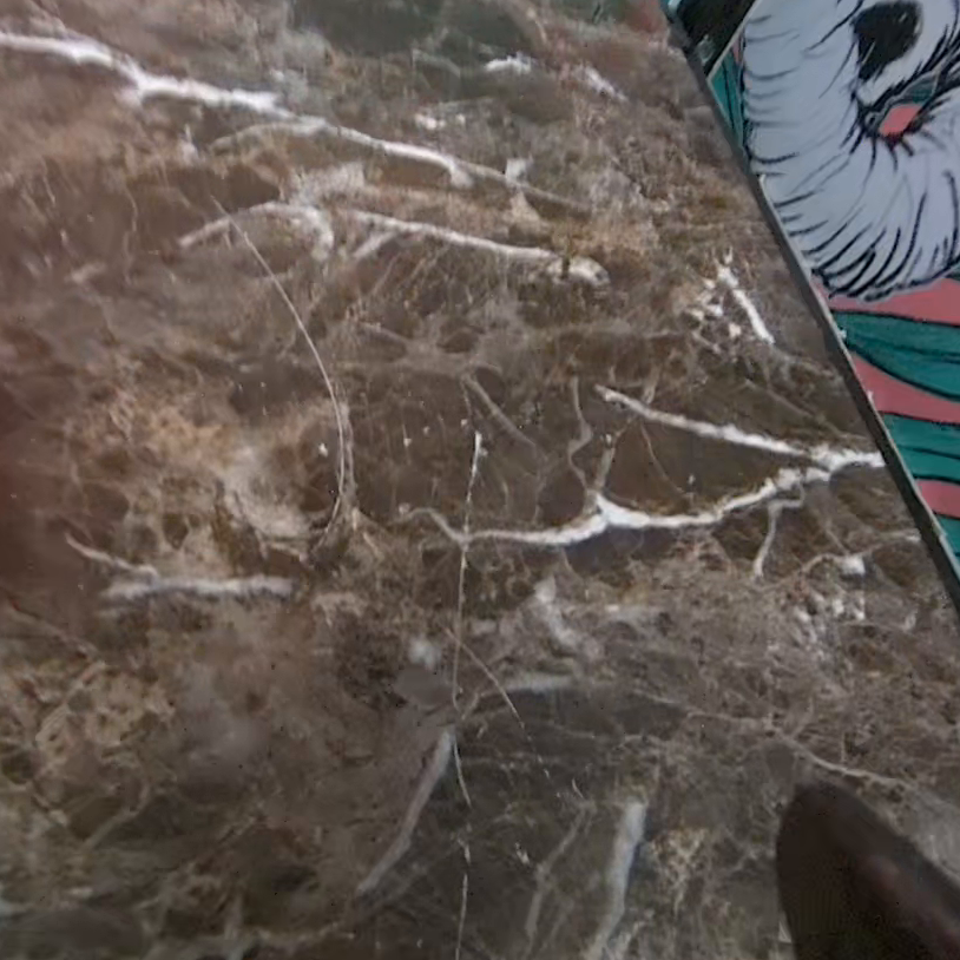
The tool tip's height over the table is 102 mm.
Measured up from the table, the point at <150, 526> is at 0 mm.
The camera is 205 mm above the table.
